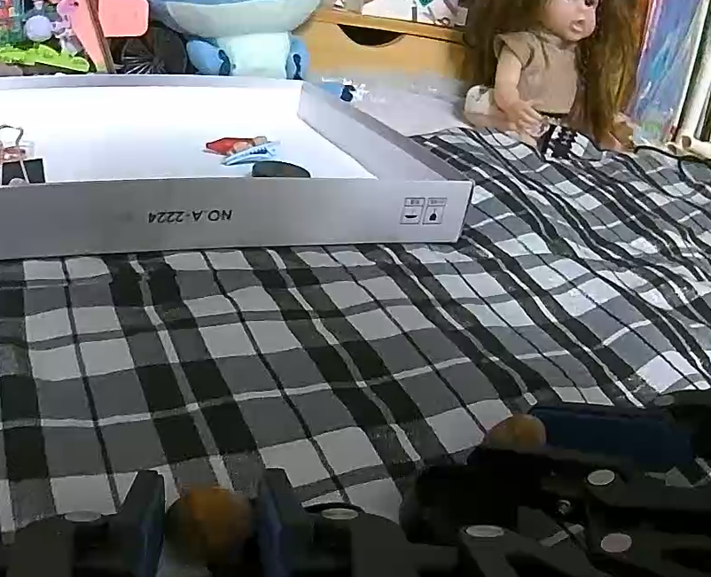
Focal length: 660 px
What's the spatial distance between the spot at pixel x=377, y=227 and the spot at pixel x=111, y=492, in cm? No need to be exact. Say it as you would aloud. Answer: twenty centimetres
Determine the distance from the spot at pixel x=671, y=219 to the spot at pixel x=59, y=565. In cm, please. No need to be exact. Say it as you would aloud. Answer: fifty-five centimetres
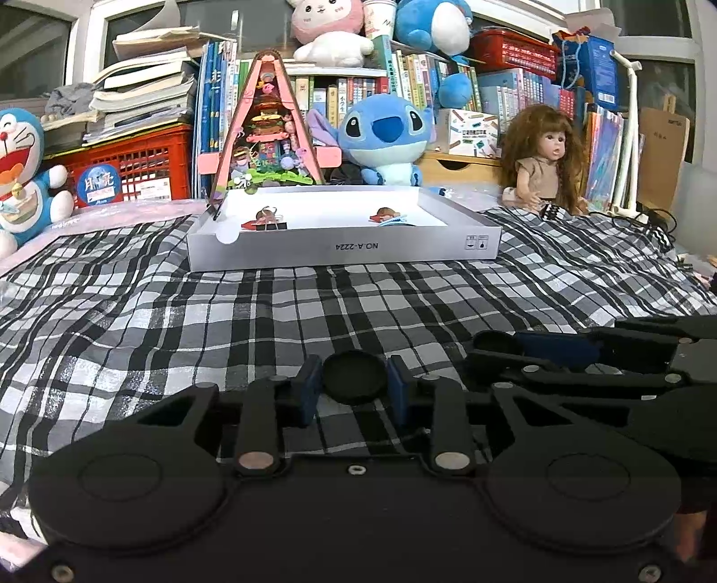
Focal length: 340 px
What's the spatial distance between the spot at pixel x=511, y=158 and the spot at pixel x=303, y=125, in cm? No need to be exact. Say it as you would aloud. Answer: forty-one centimetres
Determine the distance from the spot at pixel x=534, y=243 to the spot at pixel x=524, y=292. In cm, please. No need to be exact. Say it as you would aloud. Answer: twelve centimetres
